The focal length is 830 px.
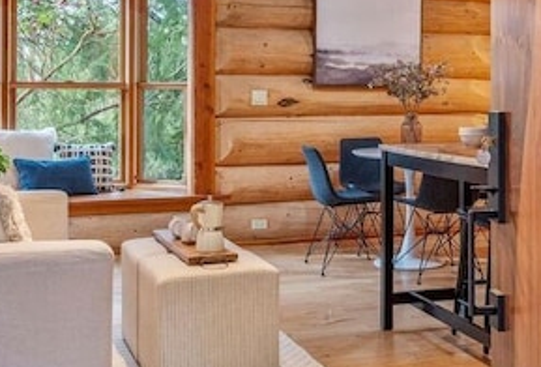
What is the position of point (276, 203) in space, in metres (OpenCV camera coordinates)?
(0.05, 0.15, 6.63)

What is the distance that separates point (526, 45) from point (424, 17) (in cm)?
550

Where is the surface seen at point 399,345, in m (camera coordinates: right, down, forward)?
(0.63, 0.78, 4.06)

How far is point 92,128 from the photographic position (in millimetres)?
6548

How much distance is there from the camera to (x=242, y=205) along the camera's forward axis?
655 cm

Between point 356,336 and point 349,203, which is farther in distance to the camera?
point 349,203

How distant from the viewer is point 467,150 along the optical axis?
13.0 feet

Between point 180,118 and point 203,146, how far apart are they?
0.38m

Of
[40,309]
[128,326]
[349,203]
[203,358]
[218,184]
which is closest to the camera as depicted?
[40,309]

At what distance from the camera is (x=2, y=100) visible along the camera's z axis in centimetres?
629

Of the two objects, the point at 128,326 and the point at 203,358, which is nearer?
the point at 203,358

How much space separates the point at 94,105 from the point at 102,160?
0.43 meters

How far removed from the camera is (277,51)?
21.4ft

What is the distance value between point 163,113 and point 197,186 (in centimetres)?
67

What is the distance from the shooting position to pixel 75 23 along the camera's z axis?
6.42 meters

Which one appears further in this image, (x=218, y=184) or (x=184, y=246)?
(x=218, y=184)

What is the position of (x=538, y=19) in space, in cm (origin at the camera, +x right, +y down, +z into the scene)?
(49, -30, 147)

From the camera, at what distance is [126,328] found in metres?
4.12

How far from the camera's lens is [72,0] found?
641 centimetres

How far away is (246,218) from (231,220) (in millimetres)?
119

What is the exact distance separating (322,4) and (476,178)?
332 centimetres

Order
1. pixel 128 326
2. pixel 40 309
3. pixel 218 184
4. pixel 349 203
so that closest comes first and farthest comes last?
1. pixel 40 309
2. pixel 128 326
3. pixel 349 203
4. pixel 218 184

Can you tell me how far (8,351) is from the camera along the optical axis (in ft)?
9.41
